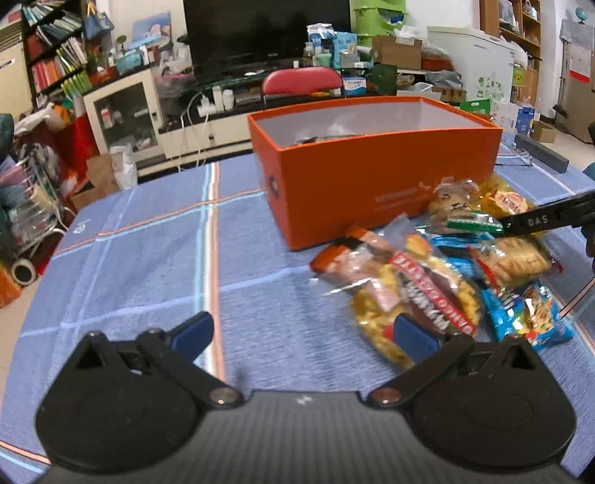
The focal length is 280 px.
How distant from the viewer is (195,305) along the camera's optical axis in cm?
22.5

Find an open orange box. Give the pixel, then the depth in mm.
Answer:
(372,186), 247 mm

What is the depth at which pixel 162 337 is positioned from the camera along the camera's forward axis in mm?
92

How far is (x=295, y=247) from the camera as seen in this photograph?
0.864 ft

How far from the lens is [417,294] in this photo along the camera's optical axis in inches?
6.63

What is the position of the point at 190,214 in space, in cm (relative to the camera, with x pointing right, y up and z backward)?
(-15.5, 4.2, -34.0)

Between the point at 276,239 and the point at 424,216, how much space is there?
6.56 inches

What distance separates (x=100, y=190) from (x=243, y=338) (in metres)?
1.34

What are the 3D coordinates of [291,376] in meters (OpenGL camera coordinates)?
(-0.011, -0.088, -0.172)

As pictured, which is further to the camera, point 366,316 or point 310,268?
point 310,268

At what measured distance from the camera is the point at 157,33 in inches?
49.89

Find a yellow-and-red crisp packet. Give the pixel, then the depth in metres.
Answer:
(416, 298), 0.167 metres

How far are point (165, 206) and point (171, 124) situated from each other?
1.25m

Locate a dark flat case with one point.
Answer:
(543,152)

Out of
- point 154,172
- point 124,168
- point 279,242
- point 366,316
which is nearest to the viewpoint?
point 366,316

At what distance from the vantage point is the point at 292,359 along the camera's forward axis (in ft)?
0.60

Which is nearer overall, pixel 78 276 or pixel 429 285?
pixel 429 285

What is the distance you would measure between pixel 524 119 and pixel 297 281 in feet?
8.28

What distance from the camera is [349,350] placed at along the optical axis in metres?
0.18

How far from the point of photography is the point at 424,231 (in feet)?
0.89
